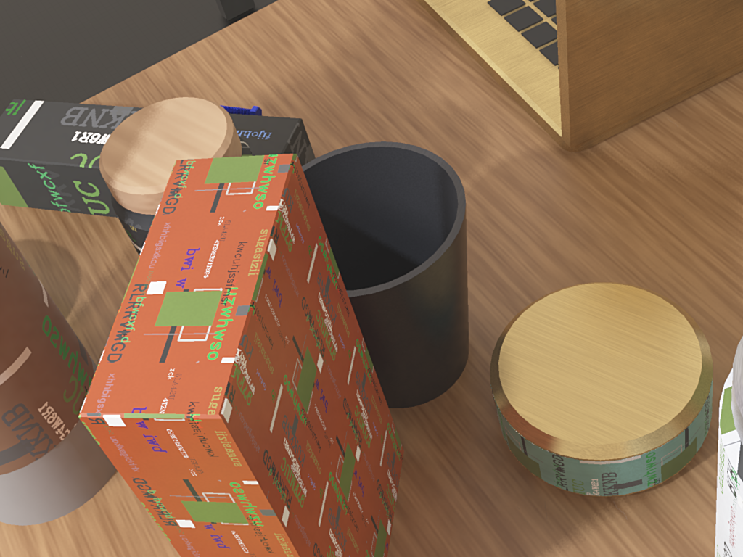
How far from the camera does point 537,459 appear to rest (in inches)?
16.65

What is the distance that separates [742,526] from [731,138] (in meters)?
0.291

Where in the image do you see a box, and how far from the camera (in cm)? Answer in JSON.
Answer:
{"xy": [246, 376], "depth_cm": 29.3}

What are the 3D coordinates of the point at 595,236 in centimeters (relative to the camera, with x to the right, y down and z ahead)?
(10.4, -2.0, 51.6)

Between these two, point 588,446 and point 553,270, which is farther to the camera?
point 553,270

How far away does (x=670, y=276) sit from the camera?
1.611 ft

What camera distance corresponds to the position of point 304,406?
0.338 m

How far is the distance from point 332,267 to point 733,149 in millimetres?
256

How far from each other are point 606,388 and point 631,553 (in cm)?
6.2

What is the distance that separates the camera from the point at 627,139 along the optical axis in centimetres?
55.3

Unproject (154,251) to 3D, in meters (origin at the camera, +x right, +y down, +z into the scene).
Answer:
(-0.063, -0.008, 0.320)

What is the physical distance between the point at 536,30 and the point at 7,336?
1.100ft

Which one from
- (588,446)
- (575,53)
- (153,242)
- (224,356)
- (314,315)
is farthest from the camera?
(575,53)

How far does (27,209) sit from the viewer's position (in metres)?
0.618

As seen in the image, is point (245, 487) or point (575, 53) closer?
point (245, 487)

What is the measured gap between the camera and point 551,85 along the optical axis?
0.573 metres

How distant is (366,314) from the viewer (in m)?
0.412

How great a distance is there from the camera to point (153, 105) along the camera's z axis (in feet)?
1.479
